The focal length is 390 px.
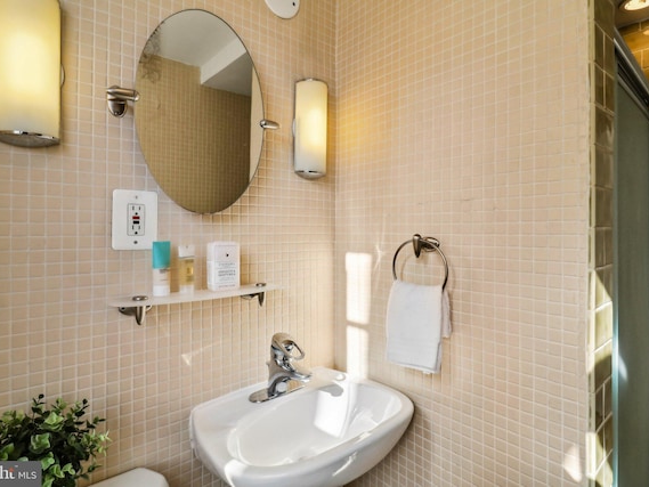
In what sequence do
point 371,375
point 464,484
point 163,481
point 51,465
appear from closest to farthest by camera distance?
point 51,465 → point 163,481 → point 464,484 → point 371,375

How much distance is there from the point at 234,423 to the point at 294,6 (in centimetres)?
146

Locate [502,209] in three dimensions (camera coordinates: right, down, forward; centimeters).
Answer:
(51, -10, 111)

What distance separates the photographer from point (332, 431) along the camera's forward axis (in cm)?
133

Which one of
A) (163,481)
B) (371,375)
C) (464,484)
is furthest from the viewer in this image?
(371,375)

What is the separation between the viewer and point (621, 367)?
48.6 inches

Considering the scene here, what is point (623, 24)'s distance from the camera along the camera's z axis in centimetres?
183

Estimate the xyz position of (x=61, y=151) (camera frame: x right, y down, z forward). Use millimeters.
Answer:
(-650, -228, 967)

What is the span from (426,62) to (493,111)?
0.32 metres

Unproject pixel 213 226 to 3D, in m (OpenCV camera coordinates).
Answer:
(-0.35, -0.05, 1.25)

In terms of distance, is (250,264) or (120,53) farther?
(250,264)

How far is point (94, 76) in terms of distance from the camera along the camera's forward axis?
1.01 m

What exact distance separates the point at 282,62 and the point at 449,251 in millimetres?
908

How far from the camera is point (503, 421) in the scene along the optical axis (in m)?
1.12

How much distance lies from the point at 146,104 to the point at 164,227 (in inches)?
13.7

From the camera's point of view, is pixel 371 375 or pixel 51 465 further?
pixel 371 375

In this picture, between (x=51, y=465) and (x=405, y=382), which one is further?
(x=405, y=382)

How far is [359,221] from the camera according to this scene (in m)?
1.52

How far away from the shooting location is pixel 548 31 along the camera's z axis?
1024mm

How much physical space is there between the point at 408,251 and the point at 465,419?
56 centimetres

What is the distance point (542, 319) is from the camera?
3.41 ft

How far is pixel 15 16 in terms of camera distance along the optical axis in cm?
83

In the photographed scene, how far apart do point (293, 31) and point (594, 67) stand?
3.29 ft
